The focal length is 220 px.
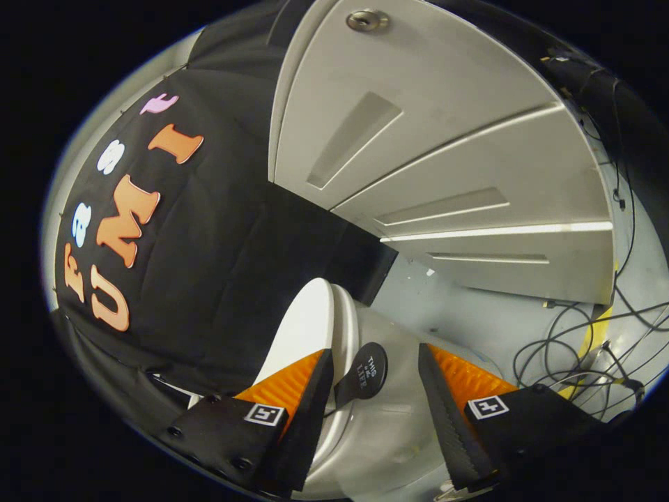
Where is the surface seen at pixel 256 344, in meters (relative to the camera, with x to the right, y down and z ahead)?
(-0.497, 0.633, 1.186)

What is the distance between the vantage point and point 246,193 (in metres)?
0.964

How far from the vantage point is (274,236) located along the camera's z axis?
3.507 feet

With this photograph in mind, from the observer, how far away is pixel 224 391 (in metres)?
1.214

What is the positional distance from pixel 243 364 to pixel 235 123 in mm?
1576

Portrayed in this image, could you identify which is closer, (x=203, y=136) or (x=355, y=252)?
(x=203, y=136)

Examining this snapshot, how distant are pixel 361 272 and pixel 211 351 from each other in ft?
3.590

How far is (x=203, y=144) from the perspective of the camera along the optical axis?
812 millimetres

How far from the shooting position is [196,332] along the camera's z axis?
0.996 meters

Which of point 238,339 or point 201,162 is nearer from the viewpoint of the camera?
point 201,162

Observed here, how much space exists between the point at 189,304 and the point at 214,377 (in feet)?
2.392

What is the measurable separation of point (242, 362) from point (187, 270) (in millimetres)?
759

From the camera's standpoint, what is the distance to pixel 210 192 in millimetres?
894

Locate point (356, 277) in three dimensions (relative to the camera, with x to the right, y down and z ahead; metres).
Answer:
(0.125, 0.179, 1.297)

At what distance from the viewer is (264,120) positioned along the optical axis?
2.918ft

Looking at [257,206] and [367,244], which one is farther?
[367,244]

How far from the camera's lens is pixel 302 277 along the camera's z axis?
118.0cm
